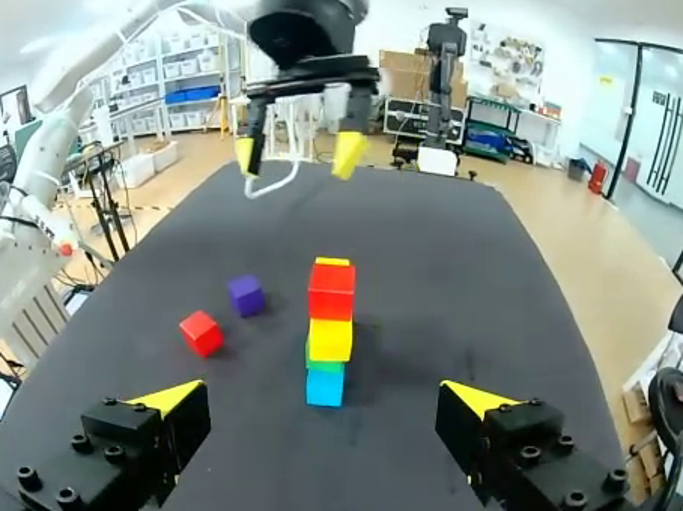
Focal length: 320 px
Along the camera's viewing axis, the centred yellow cube @ 330,337 is 22.8 centimetres out.
Width-wise, the centred yellow cube @ 330,337 comes in at 3.2 centimetres.
From where the picture was taken, the red cube @ 202,334 is about 28.7 centimetres away.
Along the camera's viewing axis, the purple cube @ 245,292 is 33.5 centimetres out.
